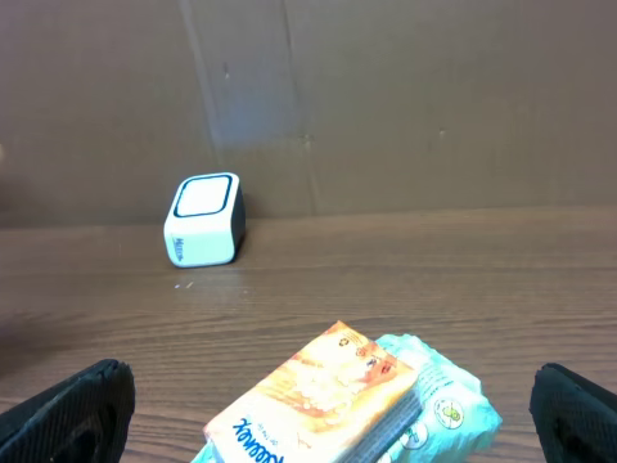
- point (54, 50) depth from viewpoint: 65.0 centimetres.
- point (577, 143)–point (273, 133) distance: 41.5 centimetres.
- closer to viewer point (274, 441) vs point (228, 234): Point (274, 441).
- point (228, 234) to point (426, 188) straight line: 28.7 centimetres.
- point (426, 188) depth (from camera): 59.8 centimetres.
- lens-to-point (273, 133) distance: 62.0 centimetres.
